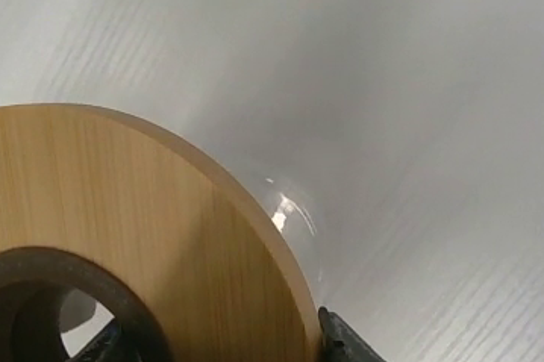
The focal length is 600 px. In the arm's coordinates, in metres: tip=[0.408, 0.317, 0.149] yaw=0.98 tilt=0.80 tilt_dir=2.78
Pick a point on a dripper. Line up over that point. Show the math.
Dripper: pixel (68, 240)
Going straight down, the gripper lands at: (235, 324)
Offset right in the image ≈ -0.029 m
Offset up in the image ≈ 0.023 m
Image right, in the arm's axes = (cos(yaw), sin(yaw)) = (cos(0.98), sin(0.98)) = (0.557, 0.830)
Image up, in the arm's axes = (-sin(yaw), cos(yaw)) = (-0.830, 0.557)
Move = offset right * image right + offset up * image up = -0.029 * (0.557, 0.830) + 0.023 * (-0.830, 0.557) = (-0.035, -0.011) m
New position = tip + move = (0.408, 0.317) + (-0.035, -0.011) = (0.373, 0.306) m
Length of the move = sqrt((-0.035)^2 + (-0.011)^2) = 0.037 m
Lined up before the move (within 0.02 m)? 0.037 >= 0.02, so no
